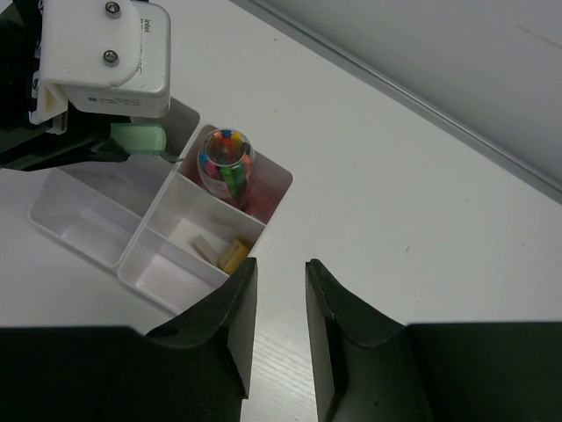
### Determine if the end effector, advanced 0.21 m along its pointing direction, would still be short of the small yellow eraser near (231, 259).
no

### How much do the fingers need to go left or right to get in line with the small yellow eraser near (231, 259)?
Close to 5.3 cm left.

